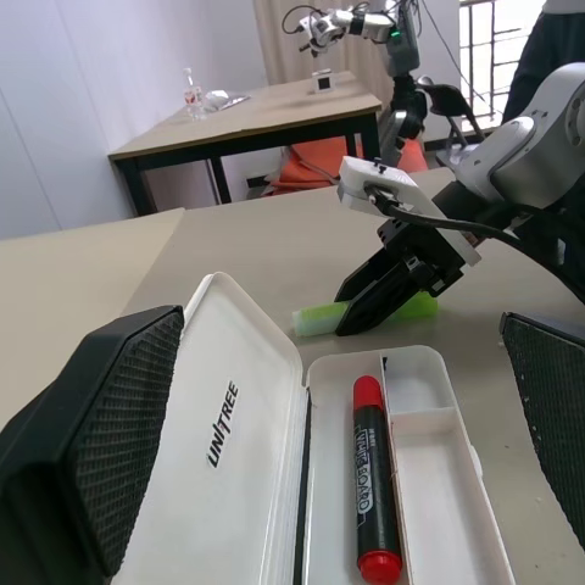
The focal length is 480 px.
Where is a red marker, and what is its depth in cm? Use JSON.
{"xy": [378, 547], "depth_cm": 20.0}
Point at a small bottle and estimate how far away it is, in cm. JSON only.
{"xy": [194, 98], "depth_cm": 150.1}
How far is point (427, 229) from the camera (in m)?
0.322
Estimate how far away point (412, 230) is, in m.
0.328
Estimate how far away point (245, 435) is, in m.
0.226
